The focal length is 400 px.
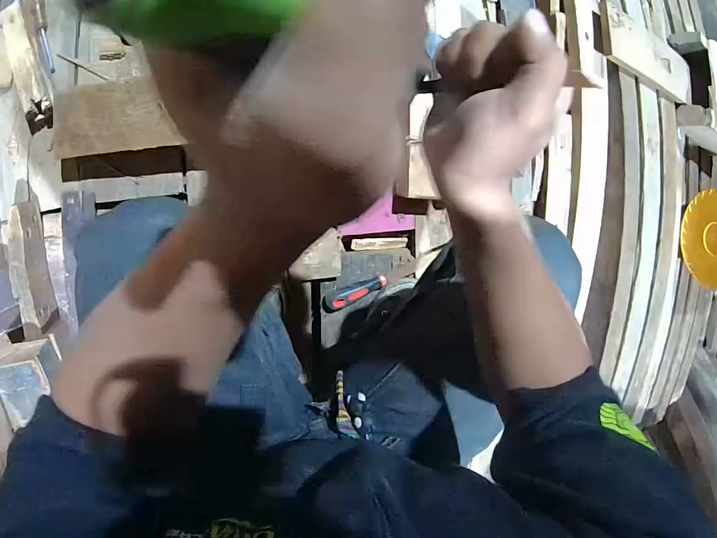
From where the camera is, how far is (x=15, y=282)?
0.457 meters

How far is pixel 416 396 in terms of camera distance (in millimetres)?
398

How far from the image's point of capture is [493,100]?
0.170m

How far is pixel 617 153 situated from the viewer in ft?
2.082

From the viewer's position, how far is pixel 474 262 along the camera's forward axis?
25.5 centimetres

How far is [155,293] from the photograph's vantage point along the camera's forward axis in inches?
5.54

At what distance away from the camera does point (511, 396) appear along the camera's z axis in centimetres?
29.7

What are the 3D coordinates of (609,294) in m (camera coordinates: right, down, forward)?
(0.526, 0.060, 0.707)

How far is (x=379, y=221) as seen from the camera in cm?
67.0

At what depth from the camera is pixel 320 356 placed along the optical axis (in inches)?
27.81

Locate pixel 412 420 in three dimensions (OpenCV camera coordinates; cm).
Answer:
(6.1, 16.1, 40.1)

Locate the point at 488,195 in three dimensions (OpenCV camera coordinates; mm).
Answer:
(75, -40, 216)
